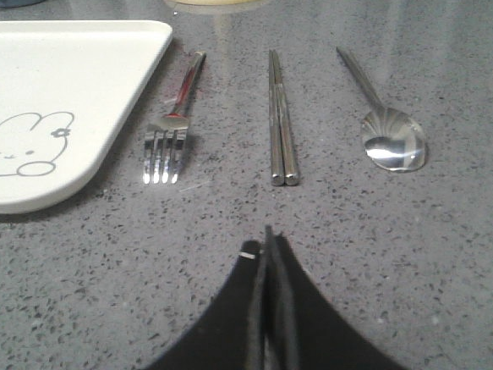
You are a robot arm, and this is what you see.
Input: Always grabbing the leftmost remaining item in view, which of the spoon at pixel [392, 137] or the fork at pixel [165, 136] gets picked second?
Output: the spoon
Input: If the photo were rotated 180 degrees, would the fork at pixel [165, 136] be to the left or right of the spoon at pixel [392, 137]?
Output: right
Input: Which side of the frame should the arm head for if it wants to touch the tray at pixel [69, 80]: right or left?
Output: left
